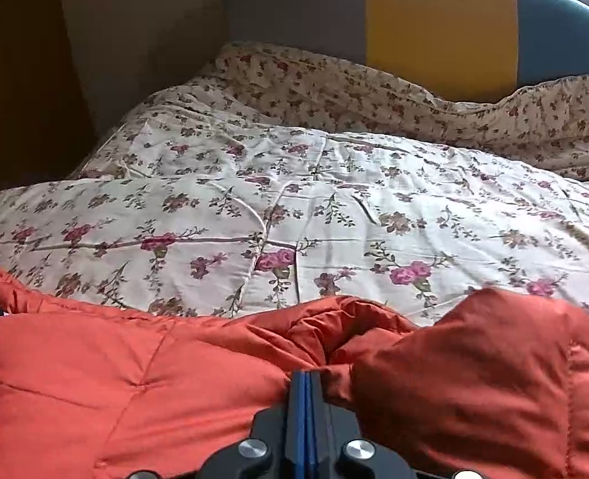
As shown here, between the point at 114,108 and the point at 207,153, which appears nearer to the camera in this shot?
the point at 207,153

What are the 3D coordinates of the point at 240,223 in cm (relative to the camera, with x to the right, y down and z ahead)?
(-4.4, -1.4, 28.1)

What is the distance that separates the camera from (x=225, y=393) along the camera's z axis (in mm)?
109

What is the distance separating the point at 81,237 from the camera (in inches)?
11.12

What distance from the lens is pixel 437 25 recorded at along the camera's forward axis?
67.0 centimetres

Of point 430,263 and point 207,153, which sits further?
point 207,153

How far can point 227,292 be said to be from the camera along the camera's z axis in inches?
8.99

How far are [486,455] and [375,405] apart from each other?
39 millimetres

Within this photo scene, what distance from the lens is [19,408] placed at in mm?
85

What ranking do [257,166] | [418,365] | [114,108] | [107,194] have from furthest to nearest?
[114,108], [257,166], [107,194], [418,365]

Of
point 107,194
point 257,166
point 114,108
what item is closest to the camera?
point 107,194

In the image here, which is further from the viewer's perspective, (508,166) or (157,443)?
(508,166)

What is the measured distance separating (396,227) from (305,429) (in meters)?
0.207

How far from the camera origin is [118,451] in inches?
3.35

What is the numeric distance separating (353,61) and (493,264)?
70.8 cm

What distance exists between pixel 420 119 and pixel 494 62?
273 millimetres

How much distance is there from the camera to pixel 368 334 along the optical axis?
0.139 metres

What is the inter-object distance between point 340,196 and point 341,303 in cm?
16.2

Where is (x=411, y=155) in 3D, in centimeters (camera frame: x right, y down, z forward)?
(16.6, -12.5, 46.9)

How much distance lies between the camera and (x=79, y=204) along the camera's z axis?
33.3cm

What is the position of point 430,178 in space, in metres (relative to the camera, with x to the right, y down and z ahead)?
(0.178, -0.086, 0.430)

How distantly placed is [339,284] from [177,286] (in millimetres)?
114

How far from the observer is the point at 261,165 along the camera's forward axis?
48.3 cm
